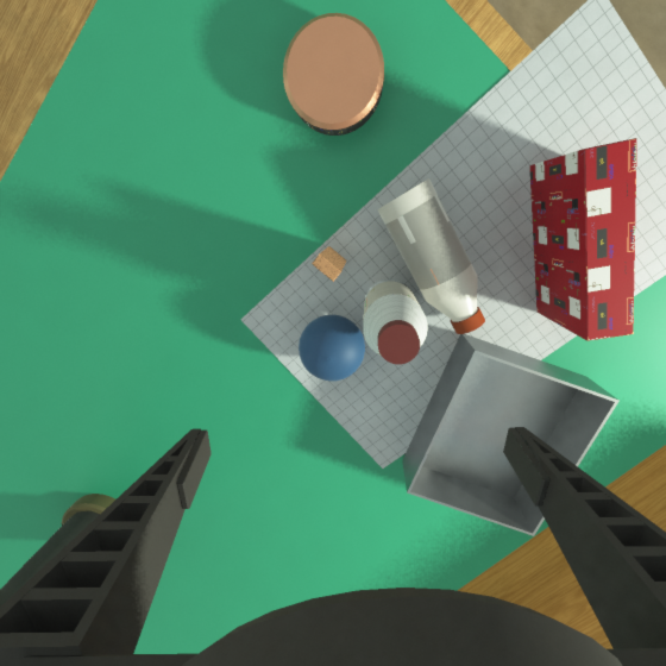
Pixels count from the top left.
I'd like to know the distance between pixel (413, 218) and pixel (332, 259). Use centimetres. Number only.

7.7

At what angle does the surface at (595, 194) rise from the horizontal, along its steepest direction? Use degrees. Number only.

0

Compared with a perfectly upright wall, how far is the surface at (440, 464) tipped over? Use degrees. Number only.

89

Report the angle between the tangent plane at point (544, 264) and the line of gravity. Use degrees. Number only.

0

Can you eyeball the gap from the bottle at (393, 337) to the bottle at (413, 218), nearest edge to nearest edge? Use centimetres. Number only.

0.8

